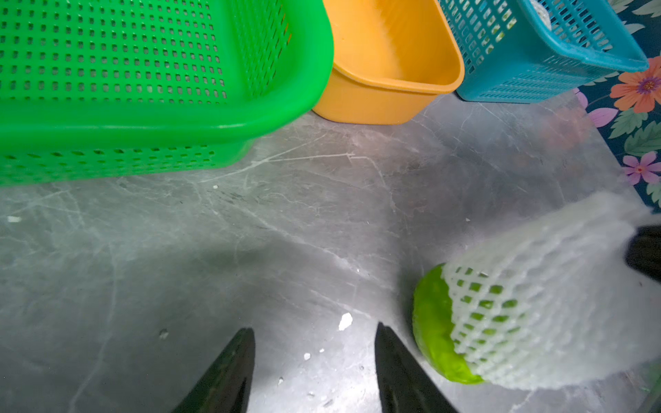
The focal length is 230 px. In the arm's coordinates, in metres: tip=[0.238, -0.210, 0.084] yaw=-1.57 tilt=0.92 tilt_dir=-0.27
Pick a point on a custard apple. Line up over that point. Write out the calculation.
Custard apple: at (431, 321)
Spot straight below the gripper: (285, 329)
Gap right in the picture ≈ 0.091 m
Gap up in the picture ≈ 0.004 m
Picture right, in the arm's axes = (cos(yaw), sin(yaw)) = (cos(-1.57), sin(-1.57)) = (0.001, -1.000)
Picture up, in the arm's axes = (-sin(yaw), cos(yaw)) = (1.000, 0.001)
Move = gap right * picture right + gap up * picture up = 0.091 * (0.001, -1.000) + 0.004 * (1.000, 0.001) = (0.004, -0.091) m
New position = tip + move = (0.238, -0.210) + (0.004, -0.091) = (0.242, -0.301) m
Length of the move = sqrt(0.004^2 + (-0.091)^2) = 0.091 m
Lined up to begin with (within 0.02 m)? 0.091 >= 0.02, so no
